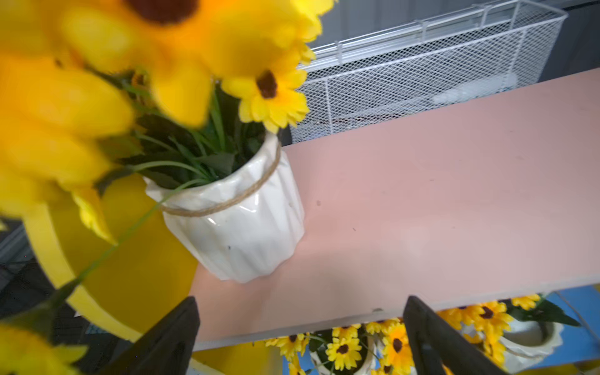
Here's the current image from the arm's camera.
The sunflower pot seen at (236, 219) left of gripper?
1) Yes
2) No
=> 1
Is rightward gripper motion going to take it toward the twine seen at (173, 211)?
1) Yes
2) No
=> 2
Is the gripper's fingertip position past the sunflower pot seen at (236, 219) after moving 0.05 m forward?
1) Yes
2) No
=> 1
